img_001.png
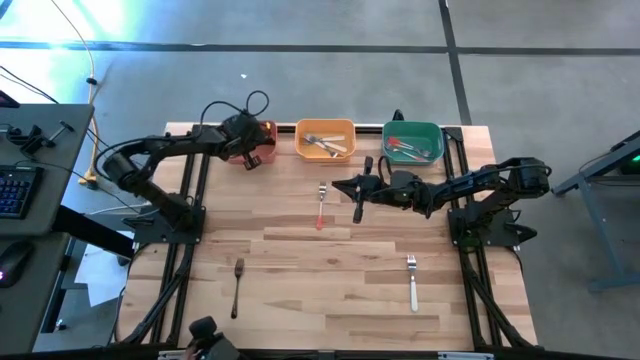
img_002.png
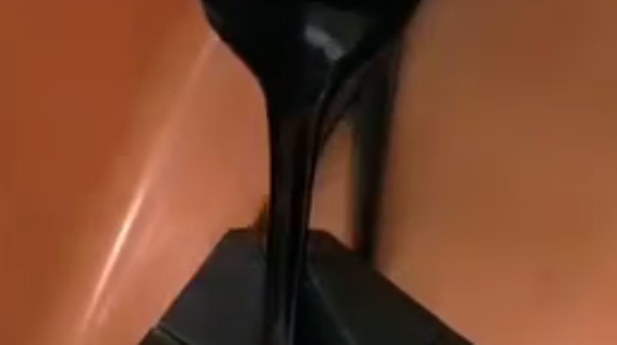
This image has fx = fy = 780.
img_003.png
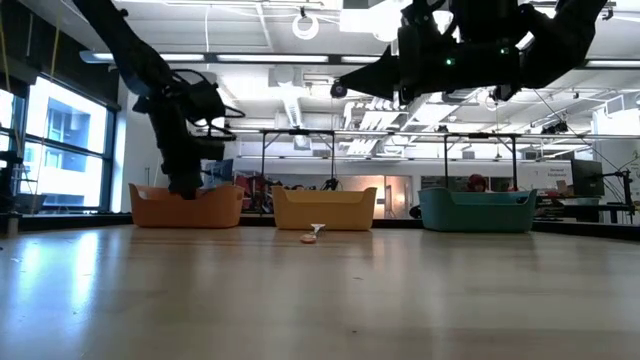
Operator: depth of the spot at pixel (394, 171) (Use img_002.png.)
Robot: 6.0 inches
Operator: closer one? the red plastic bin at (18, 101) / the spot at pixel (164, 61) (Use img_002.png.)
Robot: The red plastic bin at (18, 101)
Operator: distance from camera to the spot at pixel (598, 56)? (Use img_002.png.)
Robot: 5.4 inches
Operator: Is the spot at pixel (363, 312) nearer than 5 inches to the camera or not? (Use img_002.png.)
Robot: Yes
